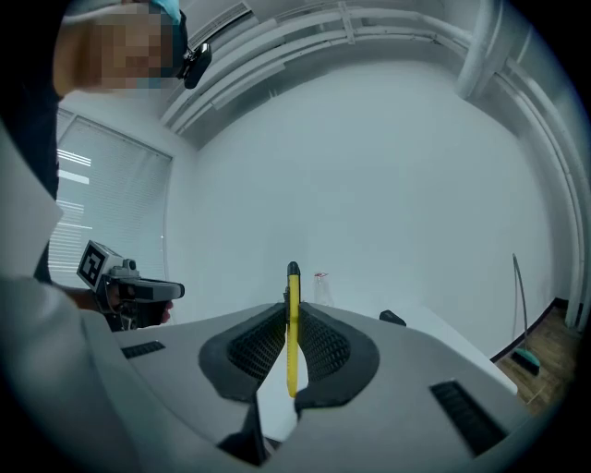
Which lies at the greater depth: the spot at pixel <174, 159> or the spot at pixel <394, 196>?
the spot at pixel <174, 159>
Which lies at the greater depth: the spot at pixel <249, 285> or the spot at pixel <378, 226>?
the spot at pixel <249, 285>
Which lies at the greater depth: the spot at pixel <186, 283> or the spot at pixel <391, 154>?
the spot at pixel <186, 283>
how far apart the spot at pixel <186, 283> and the spot at pixel <391, 154>
Give it in meters.
around 1.855 metres
What's the distance to the spot at pixel <390, 155> from the camera position? Give it in meters.
around 0.666 metres
What is the true 3D distance from the spot at pixel <174, 159> to the spot at pixel <378, 226>? Give it in meters.
around 2.006 metres
